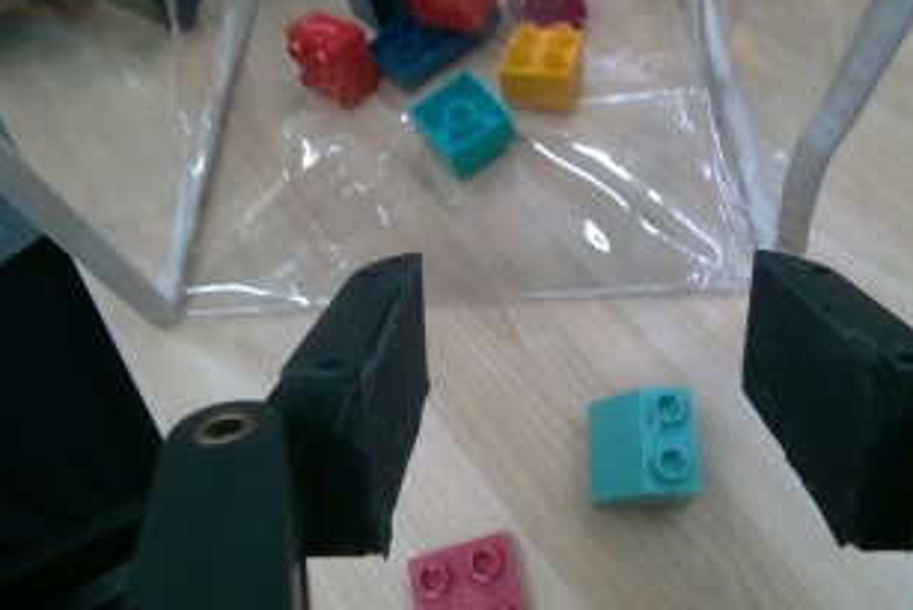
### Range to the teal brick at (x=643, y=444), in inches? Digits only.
7.4

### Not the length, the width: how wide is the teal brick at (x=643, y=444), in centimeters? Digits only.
3.4

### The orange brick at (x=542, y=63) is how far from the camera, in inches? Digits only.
10.8

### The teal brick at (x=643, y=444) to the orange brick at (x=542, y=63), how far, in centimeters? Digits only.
16.4

